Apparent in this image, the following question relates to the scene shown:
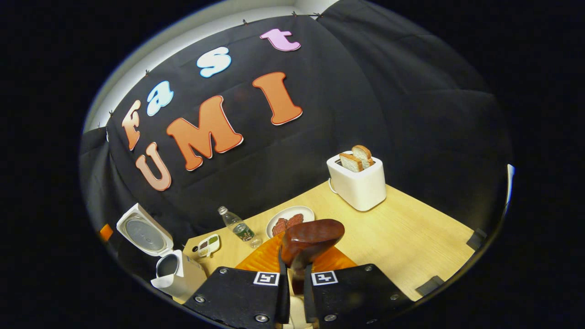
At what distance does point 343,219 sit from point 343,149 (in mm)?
496

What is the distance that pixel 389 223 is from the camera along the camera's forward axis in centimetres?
33.8

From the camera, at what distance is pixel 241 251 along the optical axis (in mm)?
478

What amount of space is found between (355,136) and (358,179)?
0.52 m

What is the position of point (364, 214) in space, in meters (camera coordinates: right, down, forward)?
(0.234, 0.178, 0.429)

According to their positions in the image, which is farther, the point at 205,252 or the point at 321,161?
the point at 321,161

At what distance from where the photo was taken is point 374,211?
41.4 centimetres

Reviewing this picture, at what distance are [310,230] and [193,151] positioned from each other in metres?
0.79

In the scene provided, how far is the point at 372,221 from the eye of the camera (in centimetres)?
38.2

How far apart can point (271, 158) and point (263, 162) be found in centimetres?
5.1

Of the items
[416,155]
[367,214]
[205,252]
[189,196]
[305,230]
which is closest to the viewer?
[305,230]

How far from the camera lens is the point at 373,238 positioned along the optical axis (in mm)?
322

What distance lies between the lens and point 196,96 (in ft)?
1.81

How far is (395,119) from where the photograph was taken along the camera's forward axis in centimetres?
66.5

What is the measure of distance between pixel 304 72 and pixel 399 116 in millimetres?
602

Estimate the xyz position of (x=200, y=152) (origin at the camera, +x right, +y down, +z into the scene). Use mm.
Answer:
(-485, -87, 644)

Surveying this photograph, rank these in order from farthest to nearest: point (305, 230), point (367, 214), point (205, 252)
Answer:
point (205, 252) > point (367, 214) > point (305, 230)

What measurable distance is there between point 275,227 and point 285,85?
2.509 ft

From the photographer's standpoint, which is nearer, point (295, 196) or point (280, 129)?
point (280, 129)

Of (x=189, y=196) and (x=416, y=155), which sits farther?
(x=189, y=196)

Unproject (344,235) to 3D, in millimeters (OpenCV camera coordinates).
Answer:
(154, 237, 383)

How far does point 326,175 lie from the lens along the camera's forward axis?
0.84 m

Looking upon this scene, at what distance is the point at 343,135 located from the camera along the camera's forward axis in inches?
31.00
